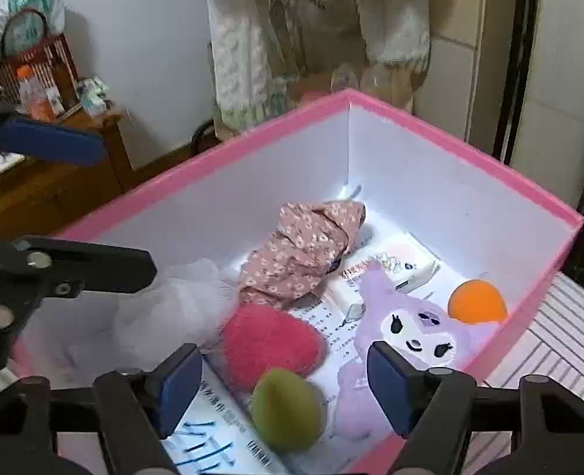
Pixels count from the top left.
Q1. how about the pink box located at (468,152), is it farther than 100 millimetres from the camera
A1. yes

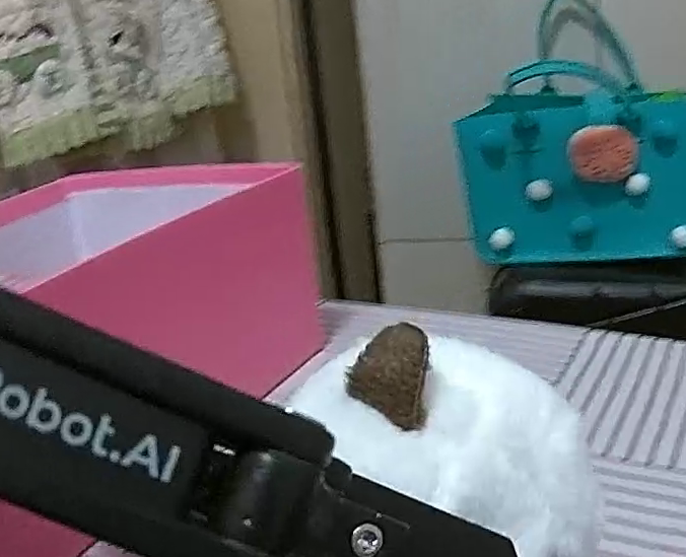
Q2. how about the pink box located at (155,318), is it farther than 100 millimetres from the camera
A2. yes

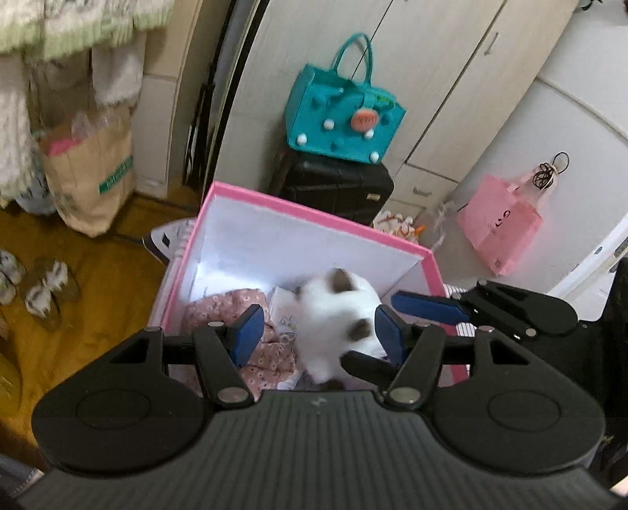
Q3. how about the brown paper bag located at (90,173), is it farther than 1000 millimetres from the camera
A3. no

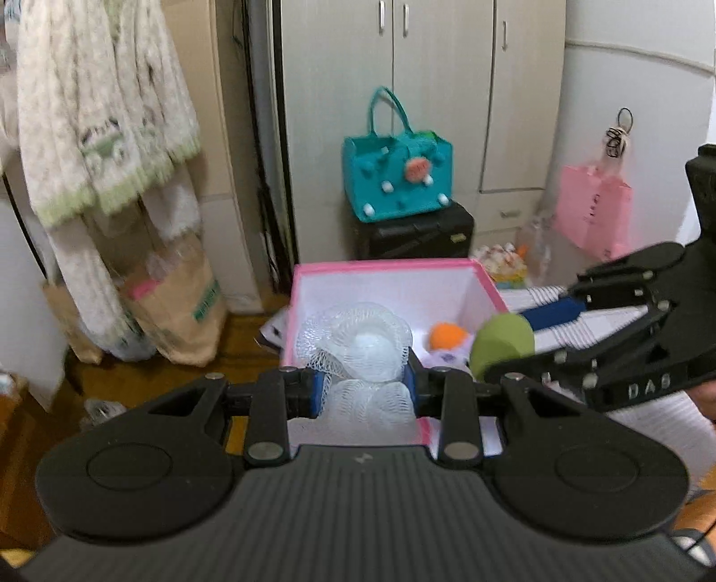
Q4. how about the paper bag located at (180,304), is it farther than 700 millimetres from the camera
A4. yes

